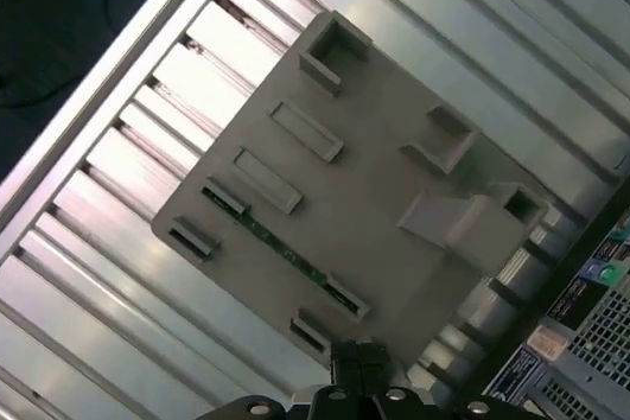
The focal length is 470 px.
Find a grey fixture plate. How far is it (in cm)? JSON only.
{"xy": [363, 176], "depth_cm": 34.3}
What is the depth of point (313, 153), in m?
0.341
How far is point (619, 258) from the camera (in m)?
0.313
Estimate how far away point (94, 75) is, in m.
0.345
